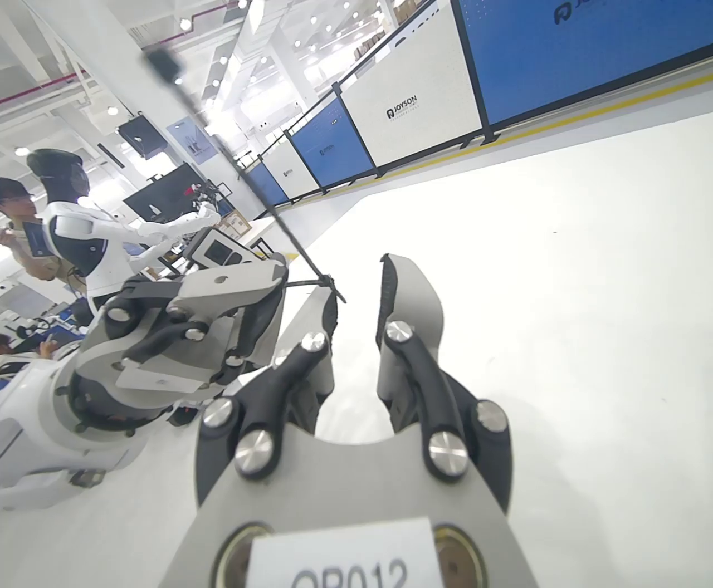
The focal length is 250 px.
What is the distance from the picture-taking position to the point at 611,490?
0.134 metres

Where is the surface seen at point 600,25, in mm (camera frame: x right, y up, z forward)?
(1235, 1361, 1337)

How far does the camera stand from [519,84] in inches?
66.37

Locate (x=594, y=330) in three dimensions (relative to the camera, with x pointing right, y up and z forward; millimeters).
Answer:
(174, -43, 195)

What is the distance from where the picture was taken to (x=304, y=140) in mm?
3077

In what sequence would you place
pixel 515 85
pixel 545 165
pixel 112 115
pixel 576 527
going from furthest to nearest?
pixel 112 115, pixel 515 85, pixel 545 165, pixel 576 527

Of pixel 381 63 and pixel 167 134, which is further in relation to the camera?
pixel 167 134

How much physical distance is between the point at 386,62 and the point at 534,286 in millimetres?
2514

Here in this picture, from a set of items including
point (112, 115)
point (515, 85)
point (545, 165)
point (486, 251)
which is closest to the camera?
point (486, 251)

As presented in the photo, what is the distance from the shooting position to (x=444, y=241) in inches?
14.91

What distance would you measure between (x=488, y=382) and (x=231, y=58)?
19.924 ft

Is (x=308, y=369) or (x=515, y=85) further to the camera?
(x=515, y=85)

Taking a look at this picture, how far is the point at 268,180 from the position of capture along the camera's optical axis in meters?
3.997

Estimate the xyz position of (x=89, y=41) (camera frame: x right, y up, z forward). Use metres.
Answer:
(-2.623, 2.165, 2.237)

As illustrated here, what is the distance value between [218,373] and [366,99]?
2.771m

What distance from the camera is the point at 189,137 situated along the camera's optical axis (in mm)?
3117

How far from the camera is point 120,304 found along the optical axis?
0.115 meters

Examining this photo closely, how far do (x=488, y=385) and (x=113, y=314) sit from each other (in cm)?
24.6

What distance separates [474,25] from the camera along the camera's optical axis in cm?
159.0

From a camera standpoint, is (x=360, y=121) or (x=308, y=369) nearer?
(x=308, y=369)

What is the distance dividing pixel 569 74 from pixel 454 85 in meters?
0.739

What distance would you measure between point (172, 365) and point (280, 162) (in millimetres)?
4029

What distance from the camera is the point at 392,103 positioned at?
2237mm
